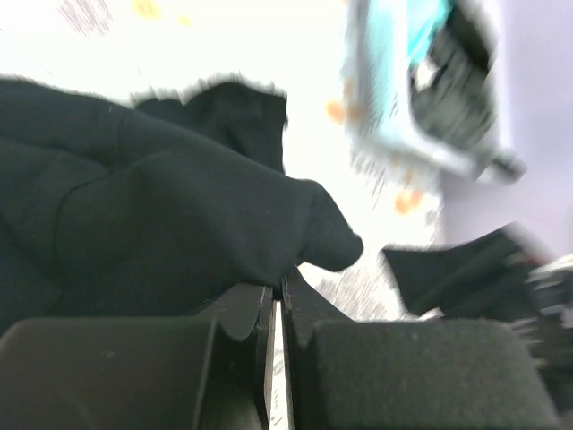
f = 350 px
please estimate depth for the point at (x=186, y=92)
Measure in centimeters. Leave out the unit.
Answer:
37.7
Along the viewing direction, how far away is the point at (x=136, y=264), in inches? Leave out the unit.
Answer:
6.6
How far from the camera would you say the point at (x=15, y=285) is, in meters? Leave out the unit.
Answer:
0.197
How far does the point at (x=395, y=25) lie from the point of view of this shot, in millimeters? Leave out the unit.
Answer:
437
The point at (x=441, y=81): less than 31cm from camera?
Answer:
Nope
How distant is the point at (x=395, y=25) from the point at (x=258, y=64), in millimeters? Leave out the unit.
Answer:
180
